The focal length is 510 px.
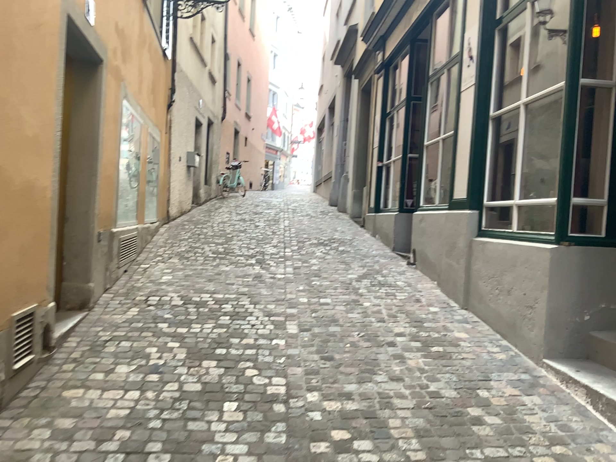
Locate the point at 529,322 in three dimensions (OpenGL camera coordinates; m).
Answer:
(1.48, -0.60, -3.35)

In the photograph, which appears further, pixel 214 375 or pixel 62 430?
pixel 214 375

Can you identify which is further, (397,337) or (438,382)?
(397,337)

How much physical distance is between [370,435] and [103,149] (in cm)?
305

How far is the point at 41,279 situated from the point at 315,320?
1989 millimetres

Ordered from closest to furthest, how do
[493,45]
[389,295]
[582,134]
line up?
1. [582,134]
2. [493,45]
3. [389,295]

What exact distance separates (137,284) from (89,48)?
220 cm

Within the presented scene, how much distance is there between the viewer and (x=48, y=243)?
2914mm

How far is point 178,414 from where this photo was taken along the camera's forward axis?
250cm

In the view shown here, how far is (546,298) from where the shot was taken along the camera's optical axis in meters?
3.20

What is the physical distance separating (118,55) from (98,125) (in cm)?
91

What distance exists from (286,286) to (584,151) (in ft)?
9.13

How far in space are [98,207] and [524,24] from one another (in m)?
3.71

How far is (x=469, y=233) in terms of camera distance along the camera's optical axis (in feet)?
14.5

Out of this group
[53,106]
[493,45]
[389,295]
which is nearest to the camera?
[53,106]

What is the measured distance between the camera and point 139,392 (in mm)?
2711

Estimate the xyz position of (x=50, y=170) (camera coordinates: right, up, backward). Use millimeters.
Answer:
(-1384, 331, -2816)

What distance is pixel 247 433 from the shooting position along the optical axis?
2359 mm

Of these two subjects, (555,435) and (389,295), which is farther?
(389,295)

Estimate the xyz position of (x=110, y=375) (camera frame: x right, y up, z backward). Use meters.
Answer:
(-1.09, -0.81, -2.90)

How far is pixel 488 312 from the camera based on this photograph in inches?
157

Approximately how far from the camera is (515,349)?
348 centimetres

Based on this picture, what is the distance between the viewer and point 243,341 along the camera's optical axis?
11.6 feet
